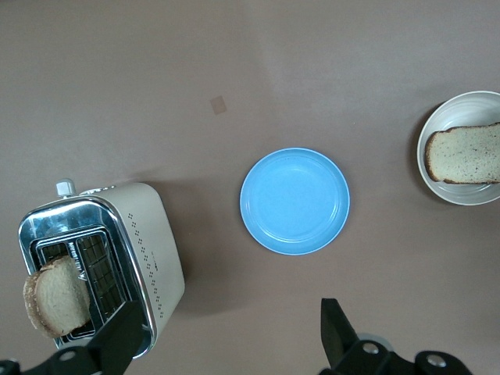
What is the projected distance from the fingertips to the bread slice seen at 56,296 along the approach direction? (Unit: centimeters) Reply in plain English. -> Projected onto the approach axis, the distance from the fingertips to the bread slice seen at 56,296 comes to 22.6 cm.
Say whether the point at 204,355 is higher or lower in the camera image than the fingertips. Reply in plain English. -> In the camera image, the point at 204,355 appears lower than the fingertips.
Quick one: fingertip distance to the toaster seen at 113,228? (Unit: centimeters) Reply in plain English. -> The distance separating the toaster seen at 113,228 from the fingertips is 29.8 cm.
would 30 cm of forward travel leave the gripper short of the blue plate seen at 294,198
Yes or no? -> Yes
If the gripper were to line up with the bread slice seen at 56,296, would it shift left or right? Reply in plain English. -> Relative to my fingers, the bread slice seen at 56,296 is on my left.
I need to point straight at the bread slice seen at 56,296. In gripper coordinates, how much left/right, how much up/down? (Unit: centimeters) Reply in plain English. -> To line the gripper up with the bread slice seen at 56,296 in its own frame, it should move 25.0 cm to the left and 9.8 cm down.
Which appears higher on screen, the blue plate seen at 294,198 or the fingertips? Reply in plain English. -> In the 2D image, the blue plate seen at 294,198 appears higher than the fingertips.
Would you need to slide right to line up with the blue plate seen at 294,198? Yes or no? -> Yes
